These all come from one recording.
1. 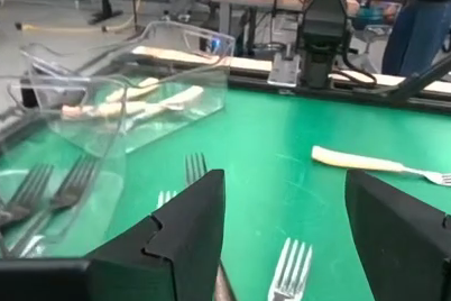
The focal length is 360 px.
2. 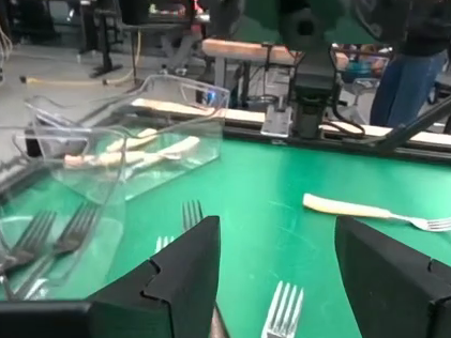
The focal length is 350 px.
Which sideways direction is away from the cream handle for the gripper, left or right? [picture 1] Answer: left
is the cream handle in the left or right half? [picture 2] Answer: right
